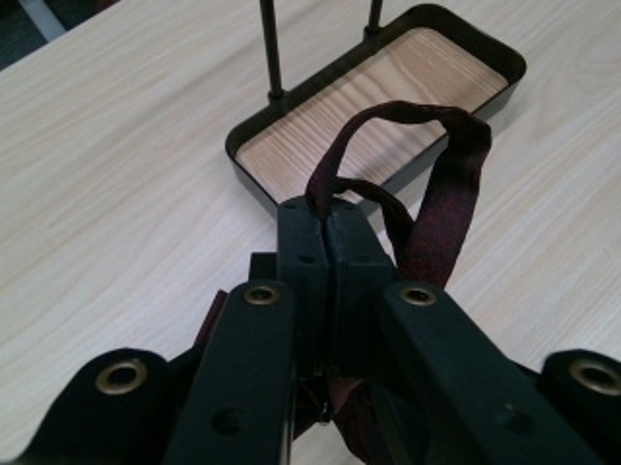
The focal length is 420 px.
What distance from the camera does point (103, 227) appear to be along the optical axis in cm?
28.5

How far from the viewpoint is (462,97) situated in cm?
30.6

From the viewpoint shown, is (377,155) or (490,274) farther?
(377,155)

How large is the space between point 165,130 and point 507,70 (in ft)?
0.835

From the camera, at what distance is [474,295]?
10.07 inches

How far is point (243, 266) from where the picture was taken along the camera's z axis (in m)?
0.269

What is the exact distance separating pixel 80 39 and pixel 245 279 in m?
0.285

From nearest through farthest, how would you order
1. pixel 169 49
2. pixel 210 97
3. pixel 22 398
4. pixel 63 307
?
pixel 22 398
pixel 63 307
pixel 210 97
pixel 169 49

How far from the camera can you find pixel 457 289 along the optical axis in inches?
10.13

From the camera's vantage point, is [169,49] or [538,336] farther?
[169,49]

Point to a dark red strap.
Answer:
(447, 194)

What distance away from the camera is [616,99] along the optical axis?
12.33 inches

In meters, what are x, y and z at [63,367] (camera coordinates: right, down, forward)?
(-0.150, 0.082, 0.246)

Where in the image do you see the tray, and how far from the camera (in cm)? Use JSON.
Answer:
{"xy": [408, 74], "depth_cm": 31.7}

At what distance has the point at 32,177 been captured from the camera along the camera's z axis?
30.7cm

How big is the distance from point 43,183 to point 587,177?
38.3 centimetres

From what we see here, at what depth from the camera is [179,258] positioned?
0.896ft

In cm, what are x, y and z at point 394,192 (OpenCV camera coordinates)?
(5.5, -2.6, 28.1)

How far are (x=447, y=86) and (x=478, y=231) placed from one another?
4.45 inches
